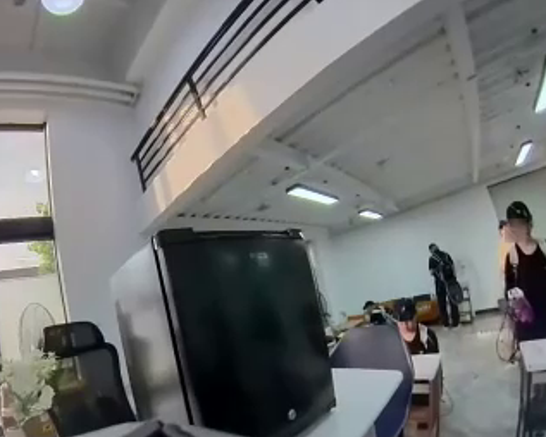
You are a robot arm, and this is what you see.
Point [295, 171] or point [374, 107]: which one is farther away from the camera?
point [295, 171]
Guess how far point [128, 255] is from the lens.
10.1 ft
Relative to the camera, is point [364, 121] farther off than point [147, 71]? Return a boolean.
false
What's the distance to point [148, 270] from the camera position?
1.4 ft
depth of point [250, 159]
10.3 ft
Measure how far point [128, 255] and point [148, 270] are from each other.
10.3 ft
